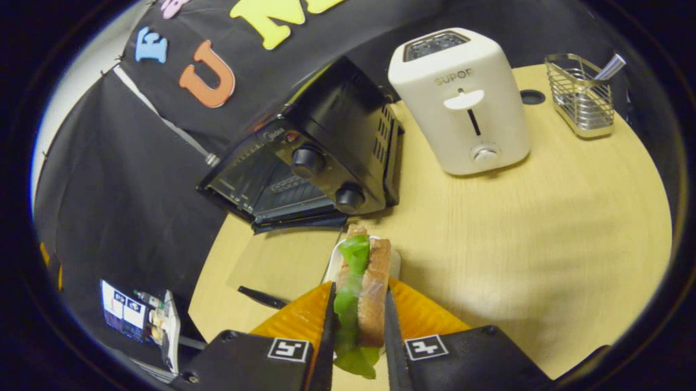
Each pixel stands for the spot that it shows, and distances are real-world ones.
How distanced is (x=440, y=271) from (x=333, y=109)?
217 millimetres

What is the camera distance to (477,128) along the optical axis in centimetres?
16.7

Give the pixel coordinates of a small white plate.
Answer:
(337, 261)

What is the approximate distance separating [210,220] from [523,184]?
109.4 centimetres

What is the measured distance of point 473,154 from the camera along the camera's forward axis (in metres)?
0.19

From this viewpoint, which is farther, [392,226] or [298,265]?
[298,265]

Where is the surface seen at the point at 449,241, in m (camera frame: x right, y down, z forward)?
(0.102, 0.052, 0.201)

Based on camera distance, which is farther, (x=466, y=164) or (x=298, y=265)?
(x=298, y=265)

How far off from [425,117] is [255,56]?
2.157 feet

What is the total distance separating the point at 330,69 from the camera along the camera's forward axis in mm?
242

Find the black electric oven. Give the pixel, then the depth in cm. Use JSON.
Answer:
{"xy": [313, 149], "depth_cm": 19.8}

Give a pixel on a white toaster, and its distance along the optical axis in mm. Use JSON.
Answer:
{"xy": [460, 101], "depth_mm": 148}

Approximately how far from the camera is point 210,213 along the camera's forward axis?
874 mm

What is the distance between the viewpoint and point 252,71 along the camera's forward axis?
0.57 m

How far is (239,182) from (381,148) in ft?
1.00

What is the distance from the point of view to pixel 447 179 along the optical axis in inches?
9.84

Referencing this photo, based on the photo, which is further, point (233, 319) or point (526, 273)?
point (233, 319)

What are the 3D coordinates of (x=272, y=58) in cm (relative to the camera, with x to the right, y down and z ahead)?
(-23.6, -48.1, 52.4)

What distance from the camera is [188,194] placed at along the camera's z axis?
32.36 inches

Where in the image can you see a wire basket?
[581,95]

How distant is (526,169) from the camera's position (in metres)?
0.18
